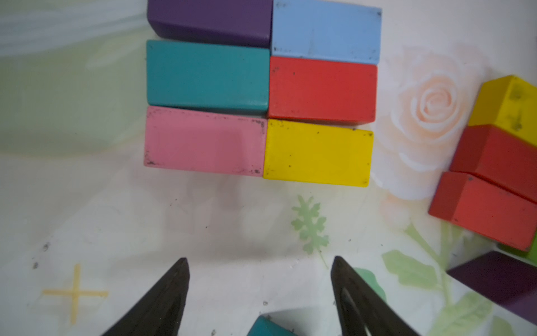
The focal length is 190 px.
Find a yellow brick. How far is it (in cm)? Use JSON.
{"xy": [310, 153], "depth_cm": 10.2}
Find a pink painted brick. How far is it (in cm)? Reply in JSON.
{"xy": [193, 140], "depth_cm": 9.5}
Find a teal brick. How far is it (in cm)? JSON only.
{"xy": [207, 77], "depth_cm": 9.4}
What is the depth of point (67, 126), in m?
0.10
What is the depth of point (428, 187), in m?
0.13
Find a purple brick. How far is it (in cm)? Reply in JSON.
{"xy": [235, 22], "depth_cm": 9.5}
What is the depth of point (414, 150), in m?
0.12
